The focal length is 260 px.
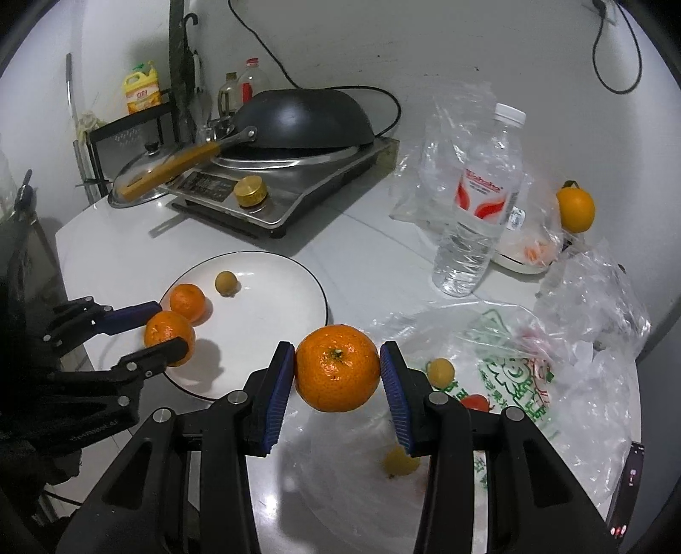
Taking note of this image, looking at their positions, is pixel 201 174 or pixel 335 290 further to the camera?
pixel 201 174

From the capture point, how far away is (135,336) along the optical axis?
228 mm

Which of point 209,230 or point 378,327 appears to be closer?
point 378,327

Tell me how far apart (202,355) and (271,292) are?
102 mm

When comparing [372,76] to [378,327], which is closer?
[378,327]

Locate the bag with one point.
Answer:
(553, 384)

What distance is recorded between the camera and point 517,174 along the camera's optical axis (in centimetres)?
19.2

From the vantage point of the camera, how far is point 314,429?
181 mm

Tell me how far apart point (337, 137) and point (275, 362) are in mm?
409

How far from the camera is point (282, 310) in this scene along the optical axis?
0.866 ft

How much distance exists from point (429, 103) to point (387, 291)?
1.508ft

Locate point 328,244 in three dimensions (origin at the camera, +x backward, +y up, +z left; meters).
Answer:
(-0.361, 0.047, 0.012)

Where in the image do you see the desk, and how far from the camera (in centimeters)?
[128,251], 33.5 centimeters

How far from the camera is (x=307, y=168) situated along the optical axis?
359mm

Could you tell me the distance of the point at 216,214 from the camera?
1.278 feet

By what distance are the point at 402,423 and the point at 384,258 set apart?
0.934ft

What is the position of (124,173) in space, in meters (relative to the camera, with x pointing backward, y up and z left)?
(-0.481, 0.279, 0.565)

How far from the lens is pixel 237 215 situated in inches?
11.85

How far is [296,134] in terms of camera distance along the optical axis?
379 millimetres
